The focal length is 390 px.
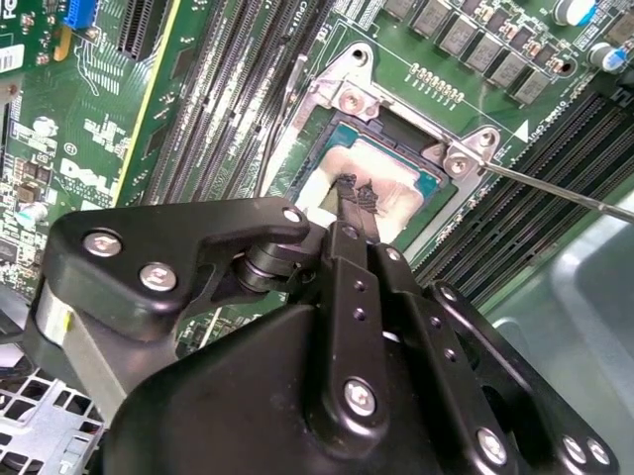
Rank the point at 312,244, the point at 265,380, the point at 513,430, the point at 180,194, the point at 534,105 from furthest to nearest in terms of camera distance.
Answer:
the point at 180,194
the point at 534,105
the point at 312,244
the point at 513,430
the point at 265,380

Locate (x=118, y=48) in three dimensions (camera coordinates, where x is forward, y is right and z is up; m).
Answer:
(0.126, -0.064, 0.061)

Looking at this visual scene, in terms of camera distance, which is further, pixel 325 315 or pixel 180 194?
pixel 180 194

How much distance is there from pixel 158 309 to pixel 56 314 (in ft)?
0.07

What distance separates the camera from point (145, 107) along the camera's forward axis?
0.11 meters

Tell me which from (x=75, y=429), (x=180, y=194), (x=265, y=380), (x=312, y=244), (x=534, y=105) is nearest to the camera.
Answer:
(x=265, y=380)

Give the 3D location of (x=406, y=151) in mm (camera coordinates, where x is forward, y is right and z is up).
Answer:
(146, 34, 31)

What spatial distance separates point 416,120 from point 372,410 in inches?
4.16

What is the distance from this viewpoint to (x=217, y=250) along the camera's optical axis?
93mm

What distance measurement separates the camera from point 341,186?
0.493 feet

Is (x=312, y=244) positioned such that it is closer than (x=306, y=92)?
Yes

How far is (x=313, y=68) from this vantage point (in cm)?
13.4

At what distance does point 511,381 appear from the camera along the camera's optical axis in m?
0.10

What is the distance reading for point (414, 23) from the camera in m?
0.12

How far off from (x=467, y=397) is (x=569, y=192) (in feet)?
0.22

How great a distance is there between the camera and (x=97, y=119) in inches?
5.93

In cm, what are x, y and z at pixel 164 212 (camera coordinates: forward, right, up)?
(8.7, -3.3, 0.5)

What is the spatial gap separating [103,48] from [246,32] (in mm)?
52

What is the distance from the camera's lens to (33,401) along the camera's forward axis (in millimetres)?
231

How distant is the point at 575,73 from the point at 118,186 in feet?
0.52

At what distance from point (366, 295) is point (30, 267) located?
190 millimetres

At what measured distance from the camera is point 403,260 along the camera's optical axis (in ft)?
0.42

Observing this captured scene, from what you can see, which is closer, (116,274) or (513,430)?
(116,274)
